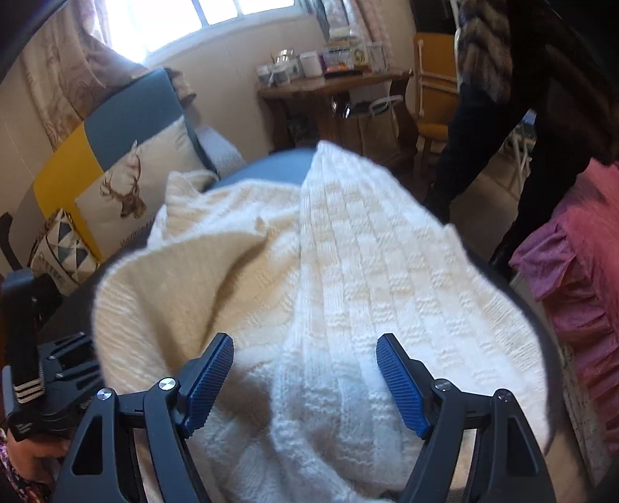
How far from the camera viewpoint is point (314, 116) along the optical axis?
74.3cm

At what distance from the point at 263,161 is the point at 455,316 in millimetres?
378

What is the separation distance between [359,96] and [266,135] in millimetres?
568

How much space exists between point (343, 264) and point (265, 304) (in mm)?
63

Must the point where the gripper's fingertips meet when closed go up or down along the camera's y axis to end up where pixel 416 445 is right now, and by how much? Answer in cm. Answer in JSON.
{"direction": "down", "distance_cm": 4.2}

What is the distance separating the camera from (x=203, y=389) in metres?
0.078

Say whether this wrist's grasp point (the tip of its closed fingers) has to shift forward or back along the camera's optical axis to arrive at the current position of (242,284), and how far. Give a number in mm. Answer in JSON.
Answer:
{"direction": "forward", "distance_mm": 47}

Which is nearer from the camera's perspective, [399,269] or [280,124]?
[399,269]

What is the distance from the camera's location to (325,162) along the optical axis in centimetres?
29.2

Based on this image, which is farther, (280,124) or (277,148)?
(277,148)

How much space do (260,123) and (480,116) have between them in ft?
3.483

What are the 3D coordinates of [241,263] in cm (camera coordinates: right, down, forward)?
(-5.0, -0.5, 18.4)

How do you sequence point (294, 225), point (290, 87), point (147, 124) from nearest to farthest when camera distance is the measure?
point (294, 225)
point (147, 124)
point (290, 87)

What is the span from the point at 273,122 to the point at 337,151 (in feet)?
3.274

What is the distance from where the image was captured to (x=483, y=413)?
0.054m

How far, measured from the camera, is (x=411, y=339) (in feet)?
0.412

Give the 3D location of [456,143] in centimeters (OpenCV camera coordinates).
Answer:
(42.1, -34.9, 49.2)

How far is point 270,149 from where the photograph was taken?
3.998 feet

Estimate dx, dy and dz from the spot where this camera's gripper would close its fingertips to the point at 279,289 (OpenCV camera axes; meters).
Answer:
(-0.019, -0.022, 0.040)

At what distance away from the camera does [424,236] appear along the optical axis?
0.558 feet

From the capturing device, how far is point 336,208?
206 millimetres

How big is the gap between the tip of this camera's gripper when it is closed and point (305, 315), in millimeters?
18

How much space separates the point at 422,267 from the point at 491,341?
7.5 cm

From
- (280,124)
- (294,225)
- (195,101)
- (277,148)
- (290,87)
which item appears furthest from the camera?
(277,148)

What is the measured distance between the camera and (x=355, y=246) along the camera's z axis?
0.181 metres

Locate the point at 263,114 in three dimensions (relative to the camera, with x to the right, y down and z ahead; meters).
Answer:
(-0.218, -0.825, 1.062)

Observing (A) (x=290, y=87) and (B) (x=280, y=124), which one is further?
(B) (x=280, y=124)
